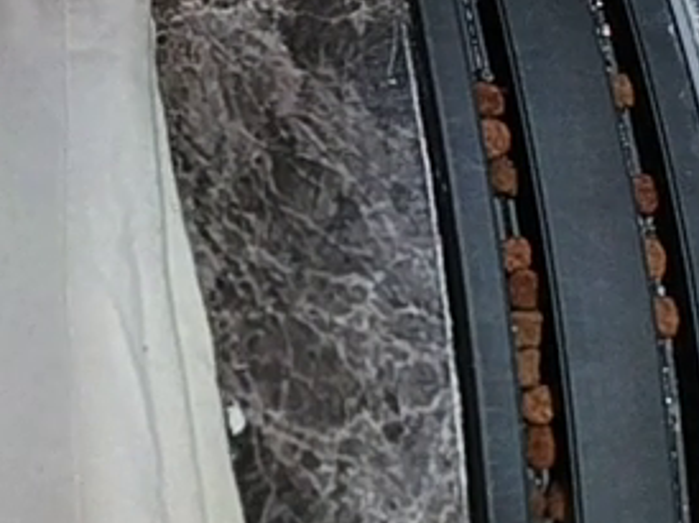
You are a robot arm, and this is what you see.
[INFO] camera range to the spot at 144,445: 15.4 cm
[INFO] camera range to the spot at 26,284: 16.0 cm
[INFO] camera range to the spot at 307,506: 15.2 cm
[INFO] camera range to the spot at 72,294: 16.0 cm
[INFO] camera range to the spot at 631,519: 15.5 cm
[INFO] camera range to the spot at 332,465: 15.5 cm
